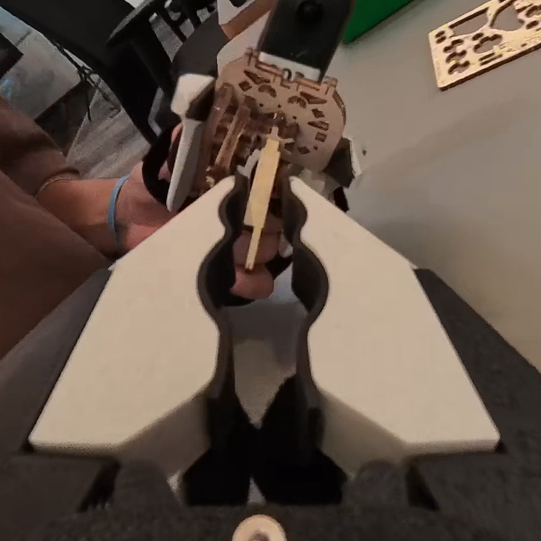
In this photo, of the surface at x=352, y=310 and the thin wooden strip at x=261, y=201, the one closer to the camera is the surface at x=352, y=310.
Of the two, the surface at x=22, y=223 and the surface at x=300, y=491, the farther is the surface at x=22, y=223.
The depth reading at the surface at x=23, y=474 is six centimetres.
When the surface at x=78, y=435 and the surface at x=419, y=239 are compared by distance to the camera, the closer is the surface at x=78, y=435.
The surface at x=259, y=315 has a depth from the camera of thirty-three centimetres.
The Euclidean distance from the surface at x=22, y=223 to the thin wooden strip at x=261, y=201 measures twenty-two centimetres.
